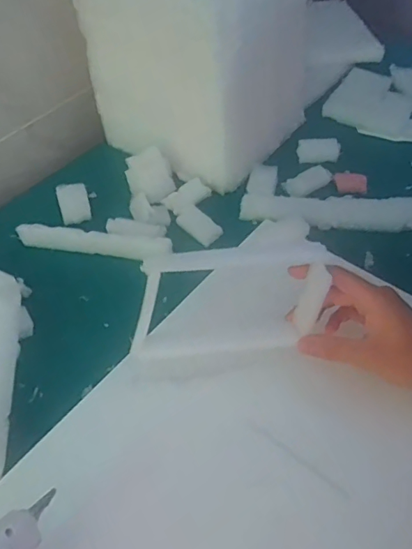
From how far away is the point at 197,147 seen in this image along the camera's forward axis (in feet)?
1.949

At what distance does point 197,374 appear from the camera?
0.450 metres

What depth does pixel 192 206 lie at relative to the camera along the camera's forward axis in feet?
1.960

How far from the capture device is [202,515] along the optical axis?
0.393 m

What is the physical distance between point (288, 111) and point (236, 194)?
0.478 ft

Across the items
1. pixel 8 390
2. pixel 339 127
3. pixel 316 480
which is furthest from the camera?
pixel 339 127

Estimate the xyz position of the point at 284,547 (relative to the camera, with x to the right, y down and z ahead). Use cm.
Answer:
(5.9, 20.3, 38.1)

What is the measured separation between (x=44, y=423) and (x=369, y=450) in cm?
27.6

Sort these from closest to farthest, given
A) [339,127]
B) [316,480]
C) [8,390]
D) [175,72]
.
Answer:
1. [316,480]
2. [8,390]
3. [175,72]
4. [339,127]

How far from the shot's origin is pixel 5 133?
642 millimetres

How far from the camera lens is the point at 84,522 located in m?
0.392

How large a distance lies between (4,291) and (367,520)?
14.77 inches

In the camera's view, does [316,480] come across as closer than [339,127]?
Yes

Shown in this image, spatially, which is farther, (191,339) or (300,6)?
(300,6)

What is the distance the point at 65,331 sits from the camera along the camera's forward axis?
51.5 cm

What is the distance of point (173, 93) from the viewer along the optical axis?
564 mm

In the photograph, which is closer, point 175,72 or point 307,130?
point 175,72

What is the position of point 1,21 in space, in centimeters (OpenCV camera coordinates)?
(-23.9, -29.6, 57.8)

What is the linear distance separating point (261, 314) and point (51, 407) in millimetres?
205

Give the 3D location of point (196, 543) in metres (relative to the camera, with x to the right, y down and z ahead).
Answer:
(-0.006, 0.199, 0.383)

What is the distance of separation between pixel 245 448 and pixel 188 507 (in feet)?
0.204

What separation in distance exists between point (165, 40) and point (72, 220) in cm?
23.6

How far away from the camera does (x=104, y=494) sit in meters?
0.403
